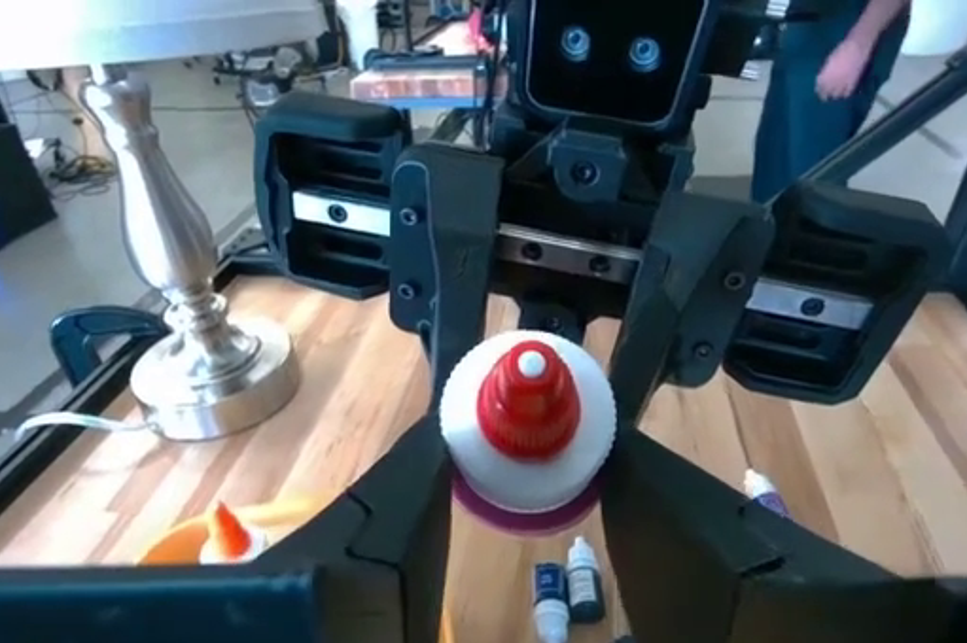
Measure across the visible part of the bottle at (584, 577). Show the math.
Physical size ~ 4.7 cm
Opposite edges: (582, 537), (588, 622)
Apparent size = sqrt((588 - 582)**2 + (622 - 537)**2) = 85 px
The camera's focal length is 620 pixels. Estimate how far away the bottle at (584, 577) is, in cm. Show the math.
Depth = focal length * physical size / apparent size = 620 * 4.7 / 85 = 34.3 cm
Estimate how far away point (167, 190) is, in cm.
41.4
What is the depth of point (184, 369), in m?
0.475
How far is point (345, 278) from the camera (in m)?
0.205
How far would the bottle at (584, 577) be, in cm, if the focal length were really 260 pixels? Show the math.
Depth = focal length * physical size / apparent size = 260 * 4.7 / 85 = 14.4 cm
